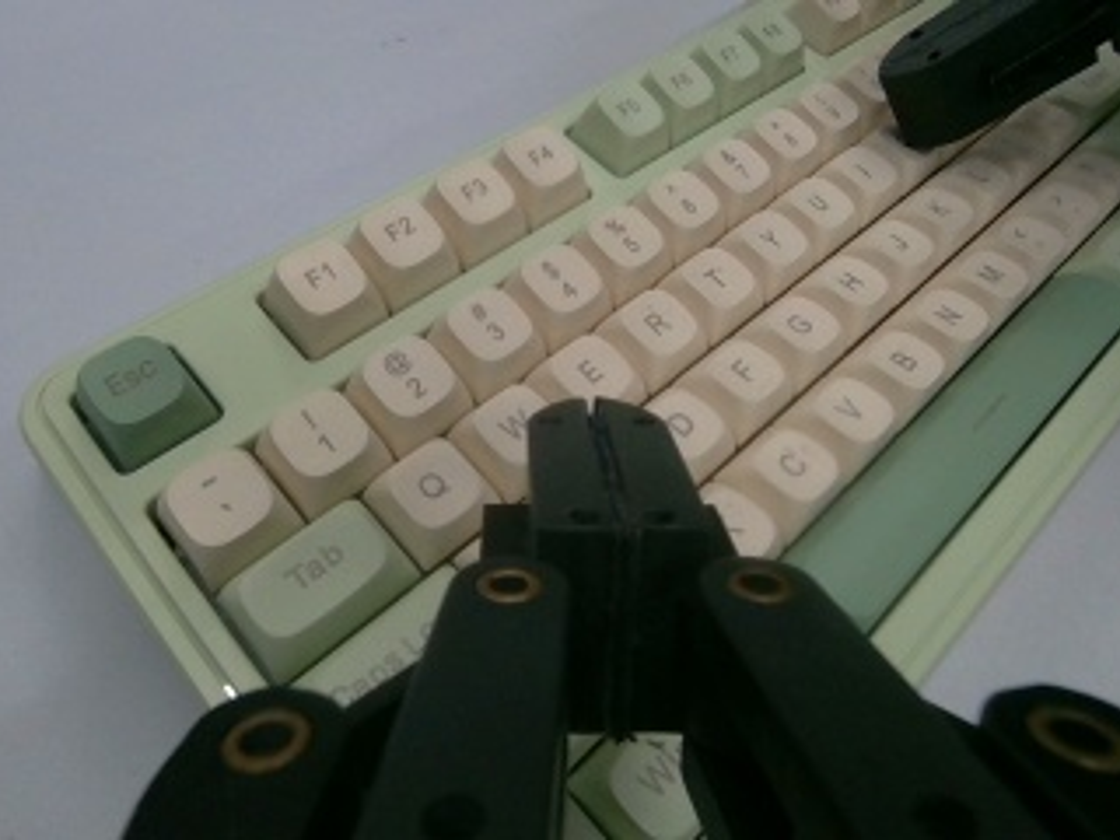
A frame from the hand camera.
<question>Can I get the width of the green Esc key seen at (x=148, y=407)? (in cm)</question>
<answer>1.8 cm.</answer>
<question>How far off is the green Esc key seen at (x=148, y=407) from whoever took this picture? (in cm)</question>
<answer>12.6 cm.</answer>
<question>Estimate the distance from the camera to the green spacebar seen at (x=873, y=537). (in cm)</question>
<answer>13.3 cm.</answer>
